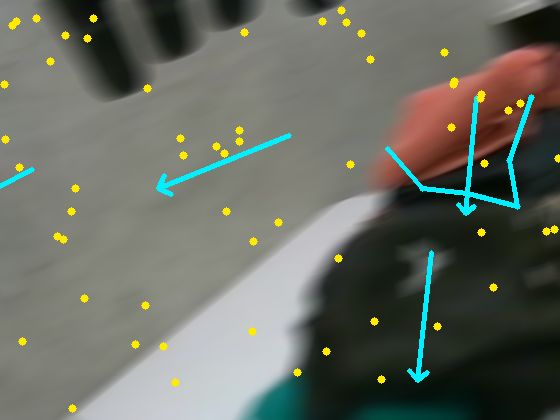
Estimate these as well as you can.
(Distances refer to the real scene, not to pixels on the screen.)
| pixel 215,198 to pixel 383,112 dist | 19.0 inches |
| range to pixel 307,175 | 38.7 inches |
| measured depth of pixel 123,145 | 29.7 inches |
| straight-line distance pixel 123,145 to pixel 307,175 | 13.6 inches |
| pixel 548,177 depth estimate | 20.3 inches |
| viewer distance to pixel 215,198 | 33.2 inches |
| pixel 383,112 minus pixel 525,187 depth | 25.8 inches |
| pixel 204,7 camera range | 34.0 inches |
